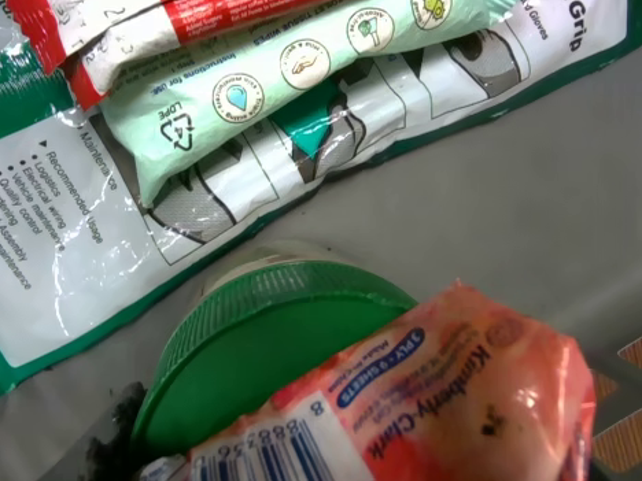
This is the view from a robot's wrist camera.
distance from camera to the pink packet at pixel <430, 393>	5.4cm
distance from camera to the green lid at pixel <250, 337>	7.2cm
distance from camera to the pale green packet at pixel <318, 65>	11.6cm
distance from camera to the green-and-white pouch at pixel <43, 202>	12.9cm
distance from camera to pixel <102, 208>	13.1cm
